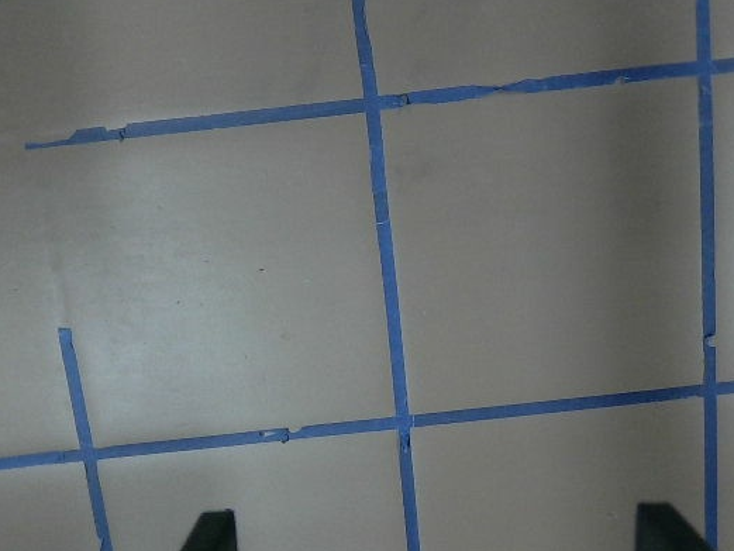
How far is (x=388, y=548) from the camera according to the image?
0.525 metres

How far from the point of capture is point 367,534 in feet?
1.718

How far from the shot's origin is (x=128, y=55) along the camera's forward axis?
46.8 centimetres

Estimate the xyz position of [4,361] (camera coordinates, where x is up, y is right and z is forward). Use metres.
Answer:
(-0.066, -0.275, 0.504)

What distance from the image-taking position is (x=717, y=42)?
1.510 feet

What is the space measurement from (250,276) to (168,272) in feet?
0.199

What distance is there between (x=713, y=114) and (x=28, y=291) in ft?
1.703

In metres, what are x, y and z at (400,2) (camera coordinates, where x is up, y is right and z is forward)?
(0.191, 0.024, 0.460)

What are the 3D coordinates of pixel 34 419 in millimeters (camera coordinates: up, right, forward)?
(-111, -257, 511)

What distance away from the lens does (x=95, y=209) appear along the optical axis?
485 mm

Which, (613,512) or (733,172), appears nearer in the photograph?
(733,172)

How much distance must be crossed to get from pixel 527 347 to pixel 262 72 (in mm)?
281

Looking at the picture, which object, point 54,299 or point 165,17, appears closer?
point 165,17

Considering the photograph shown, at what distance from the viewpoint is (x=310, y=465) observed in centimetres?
51.5

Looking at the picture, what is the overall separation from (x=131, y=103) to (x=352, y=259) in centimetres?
19.3

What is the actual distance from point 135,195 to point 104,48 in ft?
0.339

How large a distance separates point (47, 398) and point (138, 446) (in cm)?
7.8

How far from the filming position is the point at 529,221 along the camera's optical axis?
0.483 m

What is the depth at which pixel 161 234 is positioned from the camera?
0.487 m

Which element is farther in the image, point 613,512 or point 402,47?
point 613,512

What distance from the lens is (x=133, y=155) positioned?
47.8cm
